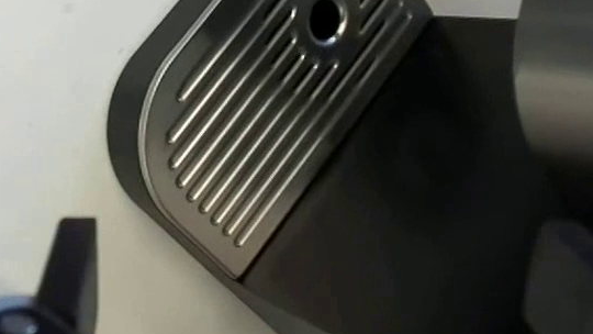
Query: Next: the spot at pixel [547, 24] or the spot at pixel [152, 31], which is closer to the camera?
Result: spot at pixel [547, 24]
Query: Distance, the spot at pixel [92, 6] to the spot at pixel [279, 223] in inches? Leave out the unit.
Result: 6.4
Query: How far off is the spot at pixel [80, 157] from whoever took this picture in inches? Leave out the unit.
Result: 16.6
